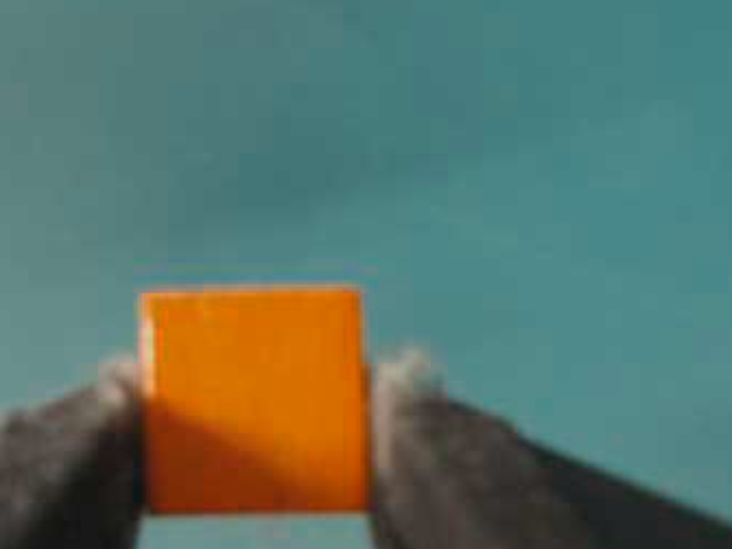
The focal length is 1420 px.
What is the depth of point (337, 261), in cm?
29.7
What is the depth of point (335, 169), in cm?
29.9
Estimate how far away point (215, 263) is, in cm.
29.7
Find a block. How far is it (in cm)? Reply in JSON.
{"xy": [254, 396], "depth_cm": 15.2}
